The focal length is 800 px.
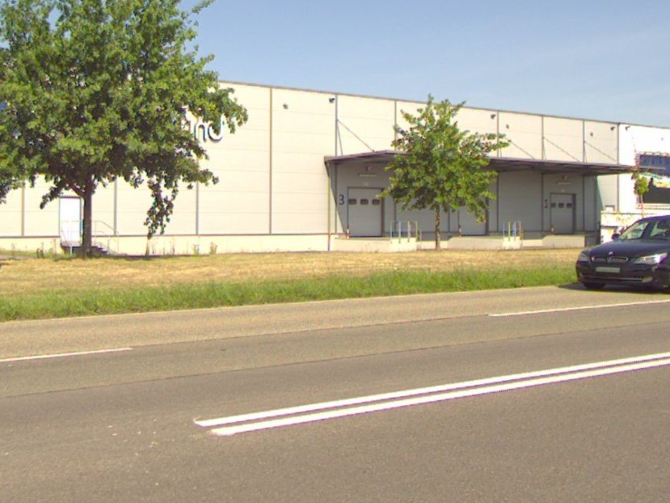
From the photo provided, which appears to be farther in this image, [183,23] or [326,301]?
[183,23]

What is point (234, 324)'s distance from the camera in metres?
9.86

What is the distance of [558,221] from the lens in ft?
214

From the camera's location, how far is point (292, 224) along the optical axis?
47.8 m

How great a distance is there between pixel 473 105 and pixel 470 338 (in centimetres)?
5081

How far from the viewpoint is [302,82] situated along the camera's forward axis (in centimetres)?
4764

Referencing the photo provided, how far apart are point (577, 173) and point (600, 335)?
194 feet

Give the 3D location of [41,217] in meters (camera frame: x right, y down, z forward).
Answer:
(-14.32, -1.54, 37.25)

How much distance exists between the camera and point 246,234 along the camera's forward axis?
4549 cm

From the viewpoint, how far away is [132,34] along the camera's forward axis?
19.2 metres

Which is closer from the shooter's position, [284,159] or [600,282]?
[600,282]

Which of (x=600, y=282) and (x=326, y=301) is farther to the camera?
(x=600, y=282)

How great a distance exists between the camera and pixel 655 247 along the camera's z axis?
1716 cm

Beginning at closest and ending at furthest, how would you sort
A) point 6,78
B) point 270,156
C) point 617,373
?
1. point 617,373
2. point 6,78
3. point 270,156

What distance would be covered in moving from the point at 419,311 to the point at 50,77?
12.2m

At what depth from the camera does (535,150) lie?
62833mm

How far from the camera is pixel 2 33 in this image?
19.9 meters

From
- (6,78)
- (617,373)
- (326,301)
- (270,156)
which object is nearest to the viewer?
(617,373)

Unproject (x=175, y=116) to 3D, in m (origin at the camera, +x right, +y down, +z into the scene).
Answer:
(-3.81, -3.12, 18.71)

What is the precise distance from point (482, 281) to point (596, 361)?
9.39 meters

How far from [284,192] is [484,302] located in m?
34.8

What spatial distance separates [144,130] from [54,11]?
5828mm

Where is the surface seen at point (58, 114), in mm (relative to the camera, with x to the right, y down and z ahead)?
(-6815, -3253, 18761)
